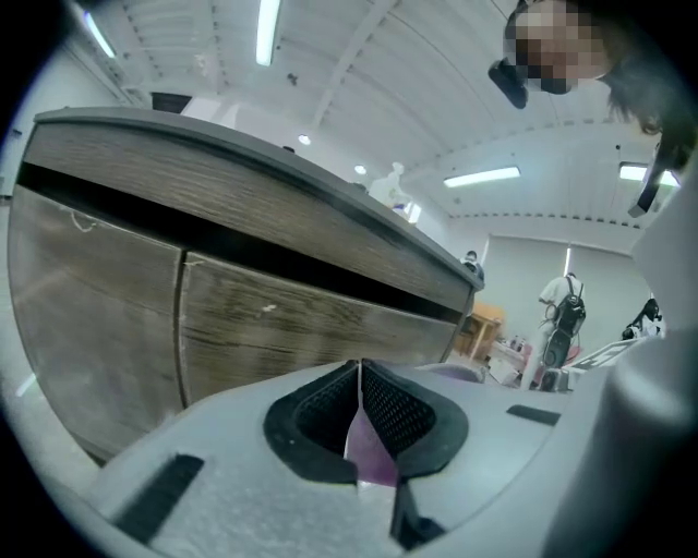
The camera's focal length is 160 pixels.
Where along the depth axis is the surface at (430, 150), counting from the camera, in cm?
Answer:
Around 210.3 cm.
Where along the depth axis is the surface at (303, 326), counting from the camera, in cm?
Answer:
Around 14.3 cm.
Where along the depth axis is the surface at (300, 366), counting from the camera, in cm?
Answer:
Around 15.0 cm.
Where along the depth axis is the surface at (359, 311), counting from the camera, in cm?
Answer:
Around 16.5 cm.
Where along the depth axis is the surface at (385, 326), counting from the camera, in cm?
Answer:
Around 18.6 cm.
